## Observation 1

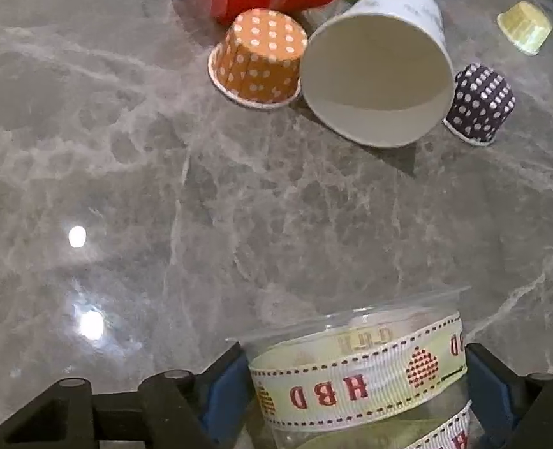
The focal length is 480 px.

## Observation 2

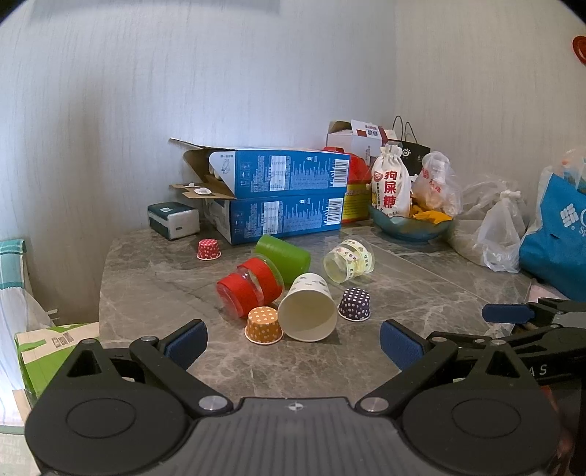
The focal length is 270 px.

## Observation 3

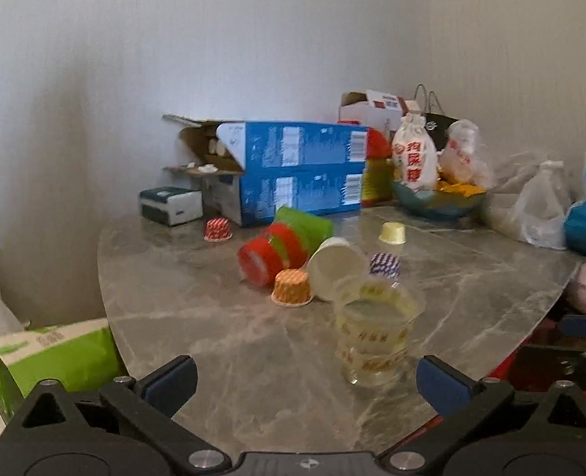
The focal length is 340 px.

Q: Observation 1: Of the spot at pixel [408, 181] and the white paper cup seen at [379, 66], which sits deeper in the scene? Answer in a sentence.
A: As for the spot at pixel [408, 181] and the white paper cup seen at [379, 66], the farther away is the spot at pixel [408, 181].
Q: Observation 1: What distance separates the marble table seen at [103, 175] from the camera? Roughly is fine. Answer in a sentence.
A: The range from the camera to the marble table seen at [103, 175] is 7 in.
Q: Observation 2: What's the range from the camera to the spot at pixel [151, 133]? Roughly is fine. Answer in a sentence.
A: The depth at the spot at pixel [151, 133] is 24 in.
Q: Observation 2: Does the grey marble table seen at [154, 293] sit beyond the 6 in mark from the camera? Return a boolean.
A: True
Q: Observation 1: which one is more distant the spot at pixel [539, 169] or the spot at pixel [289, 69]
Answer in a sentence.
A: Of the spot at pixel [539, 169] and the spot at pixel [289, 69], the one sitting further away is the spot at pixel [539, 169].
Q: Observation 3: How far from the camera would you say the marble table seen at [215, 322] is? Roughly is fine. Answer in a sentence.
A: The marble table seen at [215, 322] sits 14 in from the camera.
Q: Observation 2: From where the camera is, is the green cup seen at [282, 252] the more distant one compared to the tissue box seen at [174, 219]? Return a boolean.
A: False
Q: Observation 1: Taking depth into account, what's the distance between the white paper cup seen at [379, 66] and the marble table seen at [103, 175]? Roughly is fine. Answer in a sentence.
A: The 3D distance between the white paper cup seen at [379, 66] and the marble table seen at [103, 175] comes to 5 in.
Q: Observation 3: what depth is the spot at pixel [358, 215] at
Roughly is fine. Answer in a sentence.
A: The spot at pixel [358, 215] lies at roughly 30 in from the camera.
